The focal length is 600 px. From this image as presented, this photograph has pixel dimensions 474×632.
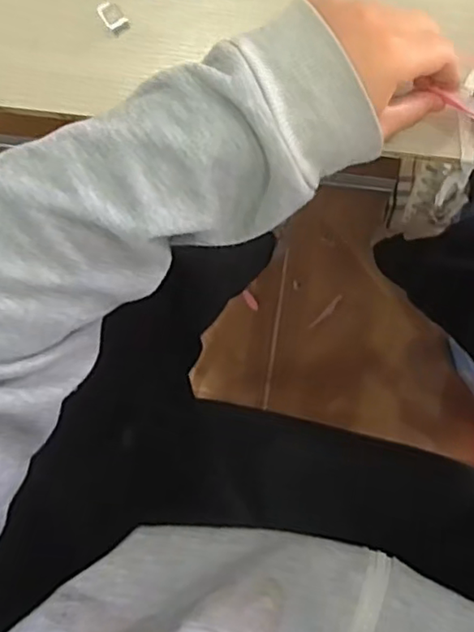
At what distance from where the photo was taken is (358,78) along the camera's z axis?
0.28m

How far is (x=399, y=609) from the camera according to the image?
41.3 cm

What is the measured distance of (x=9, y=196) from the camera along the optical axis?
0.30 meters

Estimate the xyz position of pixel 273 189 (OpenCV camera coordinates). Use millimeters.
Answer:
(20, -71, 317)

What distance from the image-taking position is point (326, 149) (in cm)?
30.4

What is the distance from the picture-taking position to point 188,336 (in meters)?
0.52

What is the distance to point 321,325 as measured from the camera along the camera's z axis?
1138 mm

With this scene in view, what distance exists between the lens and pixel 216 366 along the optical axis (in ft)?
3.81

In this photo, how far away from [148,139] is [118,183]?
0.085 ft

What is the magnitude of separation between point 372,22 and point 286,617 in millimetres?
327

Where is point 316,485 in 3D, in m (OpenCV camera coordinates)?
(0.082, 0.150, 0.624)

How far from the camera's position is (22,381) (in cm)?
34.8

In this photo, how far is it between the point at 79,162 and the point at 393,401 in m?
0.93

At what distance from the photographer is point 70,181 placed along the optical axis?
0.30 m

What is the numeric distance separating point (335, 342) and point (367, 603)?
2.434ft

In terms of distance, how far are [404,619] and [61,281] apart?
291 mm

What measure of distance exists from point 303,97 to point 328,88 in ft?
0.04

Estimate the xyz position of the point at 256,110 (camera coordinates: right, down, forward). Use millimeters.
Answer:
(10, -103, 282)

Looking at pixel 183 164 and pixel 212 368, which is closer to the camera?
pixel 183 164
